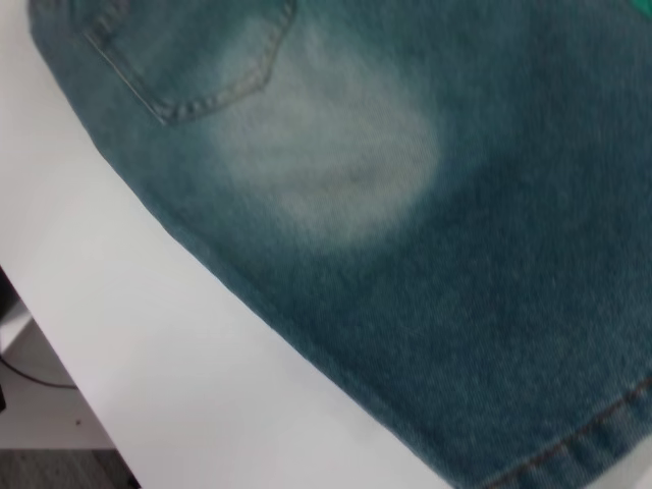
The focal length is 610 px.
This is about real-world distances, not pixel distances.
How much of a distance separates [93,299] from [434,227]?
19.7 centimetres

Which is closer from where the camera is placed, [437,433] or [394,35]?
[437,433]

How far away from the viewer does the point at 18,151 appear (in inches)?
16.26

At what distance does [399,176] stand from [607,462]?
0.144m

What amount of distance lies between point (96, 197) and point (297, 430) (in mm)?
193

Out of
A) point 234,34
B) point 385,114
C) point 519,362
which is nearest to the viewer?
point 519,362

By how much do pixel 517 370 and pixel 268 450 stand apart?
0.115 meters

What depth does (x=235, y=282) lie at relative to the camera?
1.009 feet

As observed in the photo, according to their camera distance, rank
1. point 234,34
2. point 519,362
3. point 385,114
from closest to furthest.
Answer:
point 519,362 → point 385,114 → point 234,34

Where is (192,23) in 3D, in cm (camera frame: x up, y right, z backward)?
(13.4, -8.5, -37.5)

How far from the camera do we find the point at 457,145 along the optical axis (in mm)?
280

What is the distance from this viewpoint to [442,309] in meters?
0.263

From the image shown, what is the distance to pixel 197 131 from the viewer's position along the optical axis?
0.350 metres

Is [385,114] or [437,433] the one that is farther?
[385,114]

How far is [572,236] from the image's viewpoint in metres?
0.249

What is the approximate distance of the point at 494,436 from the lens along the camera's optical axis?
0.240 metres

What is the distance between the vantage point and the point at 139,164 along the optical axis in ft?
1.173

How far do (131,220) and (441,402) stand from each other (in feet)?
0.668

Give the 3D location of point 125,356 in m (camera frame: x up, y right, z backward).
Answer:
(-0.058, -0.109, -0.326)

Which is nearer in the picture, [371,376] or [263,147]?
[371,376]

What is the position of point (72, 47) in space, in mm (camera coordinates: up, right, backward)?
(132, -172, -413)

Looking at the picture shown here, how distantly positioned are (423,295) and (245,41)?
18.7 centimetres

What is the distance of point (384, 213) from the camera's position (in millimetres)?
285
